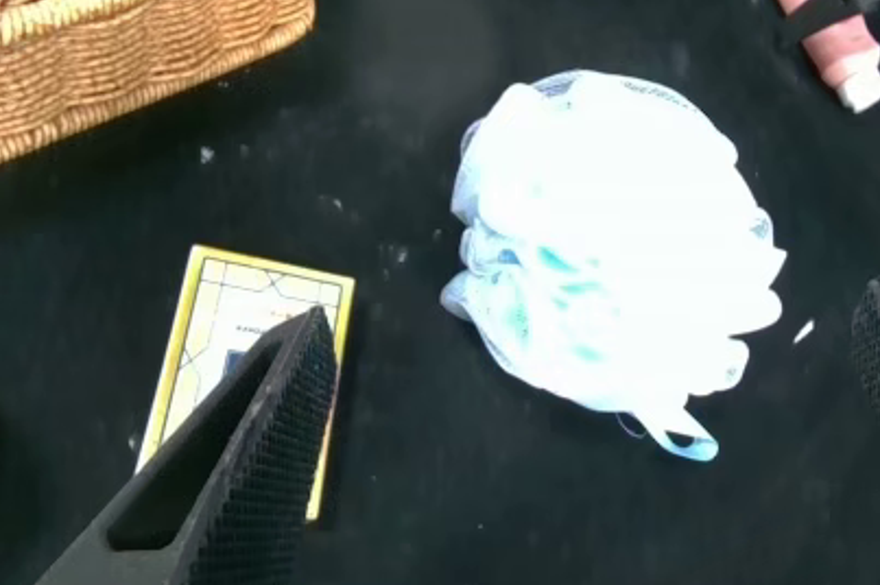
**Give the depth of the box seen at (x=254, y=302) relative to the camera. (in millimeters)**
Around 272mm.

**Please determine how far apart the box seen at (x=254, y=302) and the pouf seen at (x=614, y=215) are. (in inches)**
That's roughly 5.6in.

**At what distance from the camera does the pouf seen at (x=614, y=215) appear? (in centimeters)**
Roughly 26.0cm from the viewpoint.

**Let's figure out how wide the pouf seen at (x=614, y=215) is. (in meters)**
Around 0.150m, I'd say.

